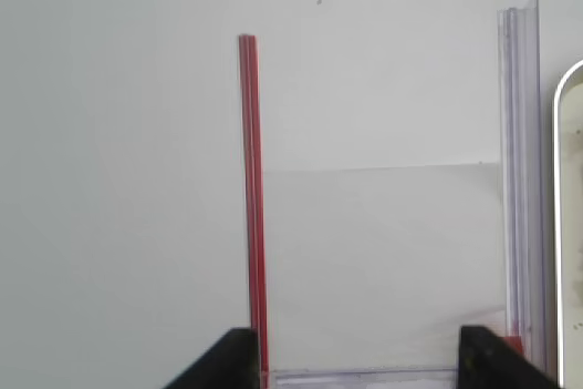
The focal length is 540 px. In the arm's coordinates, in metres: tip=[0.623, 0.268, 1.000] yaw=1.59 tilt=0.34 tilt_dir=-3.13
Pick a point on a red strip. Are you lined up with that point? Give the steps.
Red strip: at (247, 41)
Spot straight below the gripper: (353, 273)
Error right in the image ≈ -0.064 m
Error up in the image ≈ 0.144 m
Image right, in the arm's axes = (cos(yaw), sin(yaw)) = (cos(1.59), sin(1.59)) = (-0.019, 1.000)
Image up, in the arm's axes = (-sin(yaw), cos(yaw)) = (-1.000, -0.019)
Move = error right * image right + error up * image up = -0.064 * (-0.019, 1.000) + 0.144 * (-1.000, -0.019) = (-0.143, -0.067) m
New position = tip + move = (0.623, 0.268) + (-0.143, -0.067) = (0.480, 0.201) m
Length of the move = sqrt((-0.143)^2 + (-0.067)^2) = 0.158 m
Lined up (within 0.02 m)? 0.158 >= 0.02, so no
